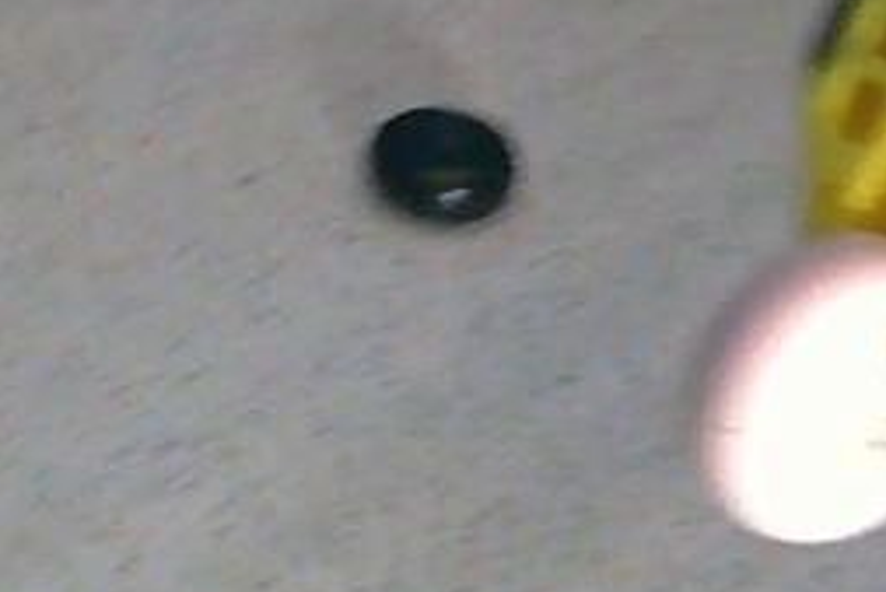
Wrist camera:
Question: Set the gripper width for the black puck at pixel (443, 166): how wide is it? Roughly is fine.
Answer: about 2 inches

